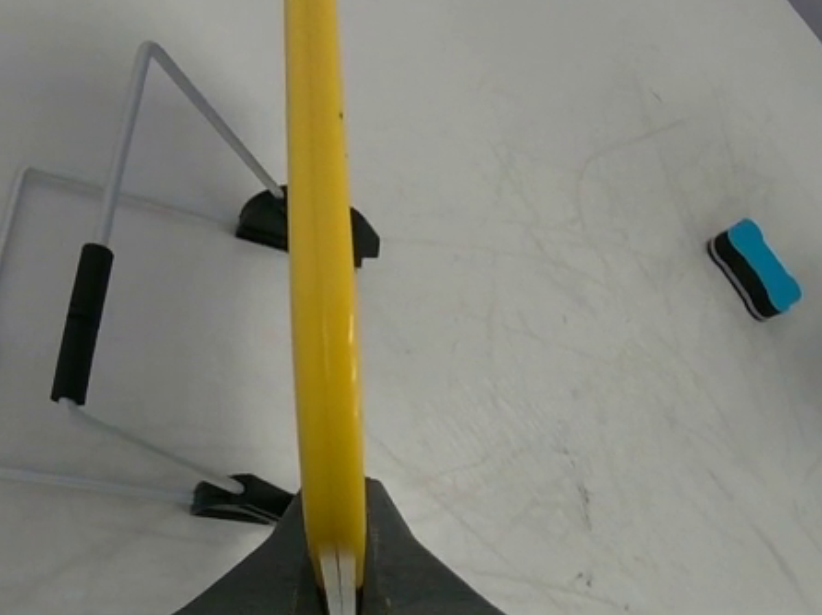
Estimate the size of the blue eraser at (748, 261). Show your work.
True span: about 7.0 cm
Opposite edges: (727, 231), (784, 312)
Span in pixels = sqrt((784 - 727)^2 + (312 - 231)^2) = 99 px
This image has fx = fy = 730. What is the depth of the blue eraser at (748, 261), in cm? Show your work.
Depth = focal length * true span / span in pixels = 730 * 7.0 / 99 = 51.6 cm
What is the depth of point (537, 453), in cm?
40.2
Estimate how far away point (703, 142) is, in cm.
57.0
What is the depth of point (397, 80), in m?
0.46
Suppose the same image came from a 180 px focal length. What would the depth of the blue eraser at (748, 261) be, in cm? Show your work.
Depth = focal length * true span / span in pixels = 180 * 7.0 / 99 = 12.7 cm
